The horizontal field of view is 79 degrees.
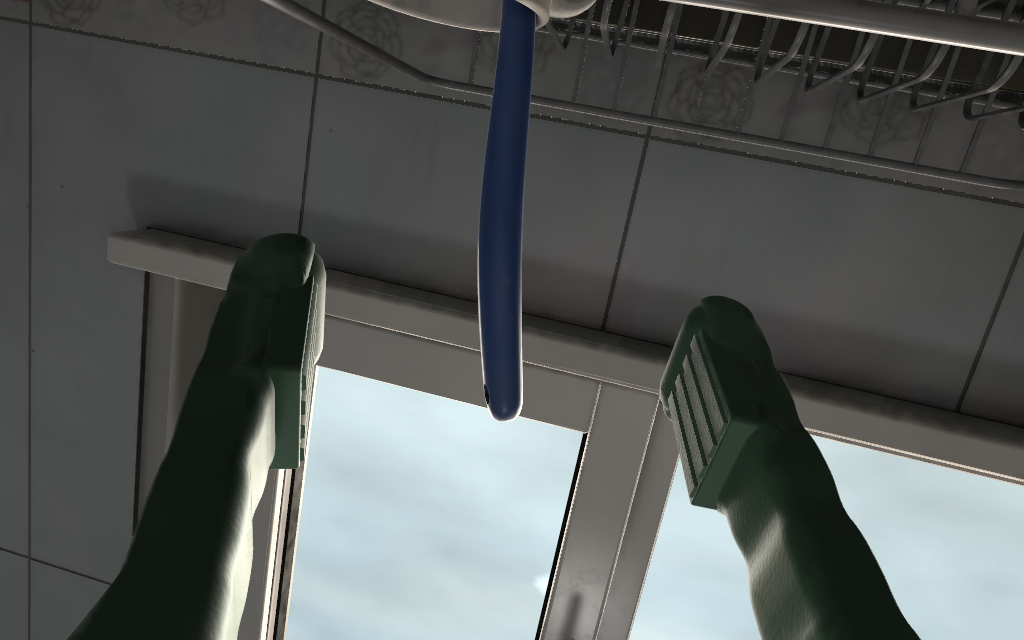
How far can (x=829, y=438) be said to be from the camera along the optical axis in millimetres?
636

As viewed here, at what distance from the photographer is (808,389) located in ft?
1.656

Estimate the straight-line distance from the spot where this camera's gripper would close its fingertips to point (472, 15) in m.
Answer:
0.178

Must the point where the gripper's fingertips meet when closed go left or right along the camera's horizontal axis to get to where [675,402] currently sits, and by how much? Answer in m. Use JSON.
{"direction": "right", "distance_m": 0.037}

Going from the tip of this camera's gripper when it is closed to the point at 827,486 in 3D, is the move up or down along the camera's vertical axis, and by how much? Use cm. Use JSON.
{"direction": "down", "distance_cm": 2.4}

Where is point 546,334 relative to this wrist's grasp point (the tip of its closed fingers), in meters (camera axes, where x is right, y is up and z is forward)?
(0.030, -0.010, 0.385)

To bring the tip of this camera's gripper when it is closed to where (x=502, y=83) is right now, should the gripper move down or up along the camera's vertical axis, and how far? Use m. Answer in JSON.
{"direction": "up", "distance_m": 0.087}

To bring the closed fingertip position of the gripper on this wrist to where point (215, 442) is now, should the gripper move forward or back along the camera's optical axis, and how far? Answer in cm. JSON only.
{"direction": "back", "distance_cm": 5.5}

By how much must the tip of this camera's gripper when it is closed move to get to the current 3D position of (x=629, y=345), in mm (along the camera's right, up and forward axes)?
(102, -20, 397)

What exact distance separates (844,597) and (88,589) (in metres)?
0.902

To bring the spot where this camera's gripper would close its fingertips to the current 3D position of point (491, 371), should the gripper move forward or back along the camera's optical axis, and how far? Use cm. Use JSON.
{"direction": "forward", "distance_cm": 10.7}

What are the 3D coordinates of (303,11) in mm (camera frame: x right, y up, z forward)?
(-96, 142, 288)

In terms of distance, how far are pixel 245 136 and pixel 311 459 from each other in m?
2.346

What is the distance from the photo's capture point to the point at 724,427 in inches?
4.17

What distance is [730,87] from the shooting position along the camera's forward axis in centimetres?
50.2

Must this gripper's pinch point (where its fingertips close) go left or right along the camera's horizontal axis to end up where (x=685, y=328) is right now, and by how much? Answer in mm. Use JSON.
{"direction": "right", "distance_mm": 39}

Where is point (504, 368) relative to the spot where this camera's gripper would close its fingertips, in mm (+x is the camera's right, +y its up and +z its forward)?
(-1, -17, 104)

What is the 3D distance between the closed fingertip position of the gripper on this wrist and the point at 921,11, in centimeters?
12.0

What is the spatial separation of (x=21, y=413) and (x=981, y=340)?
3.147 feet

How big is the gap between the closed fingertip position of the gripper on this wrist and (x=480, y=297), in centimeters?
10.9
